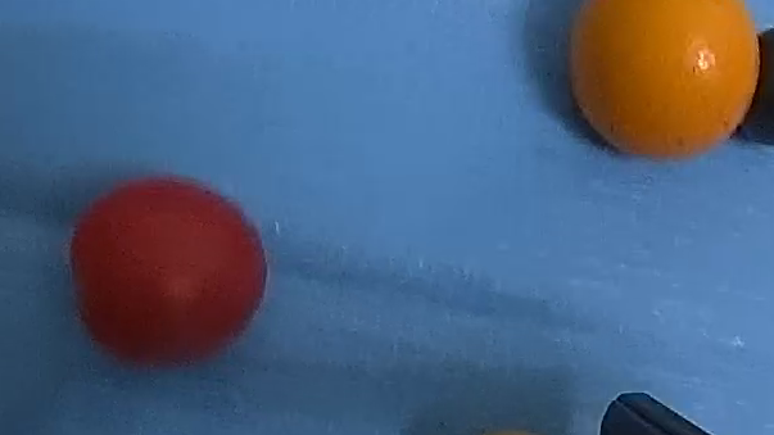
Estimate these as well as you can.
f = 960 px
With col = 1 - int(2 * x / width), which index would the red round fruit at <167, 270> get, column 1 or column 0? Column 1.
If the red round fruit at <167, 270> got shoved toward the orange at <665, 58>, would it move to the right from the camera's view? Yes.
Suppose a haze effect is added that grows stronger toward the top of the picture; which of the red round fruit at <167, 270> or the orange at <665, 58> looks hazier? The orange.
If you slide a sheet of paper down over the printed photo from its top edge, which of the red round fruit at <167, 270> or the orange at <665, 58> gets hidden first? The orange.
